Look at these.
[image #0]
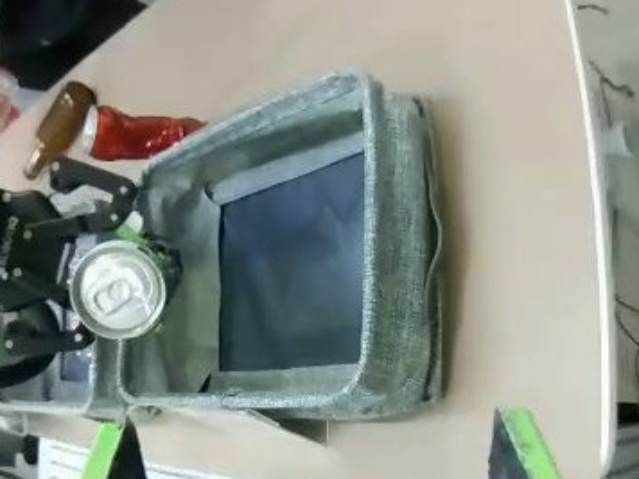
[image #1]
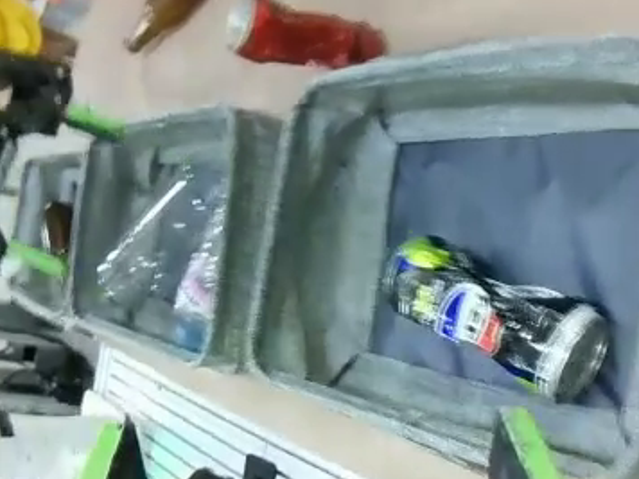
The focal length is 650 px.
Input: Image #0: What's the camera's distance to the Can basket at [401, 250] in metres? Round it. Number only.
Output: 0.39
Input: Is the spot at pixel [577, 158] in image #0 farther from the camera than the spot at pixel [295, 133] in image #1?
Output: No
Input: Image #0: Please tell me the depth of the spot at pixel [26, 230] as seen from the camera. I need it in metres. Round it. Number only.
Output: 0.39
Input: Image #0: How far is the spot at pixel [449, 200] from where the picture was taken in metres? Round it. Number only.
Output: 0.45
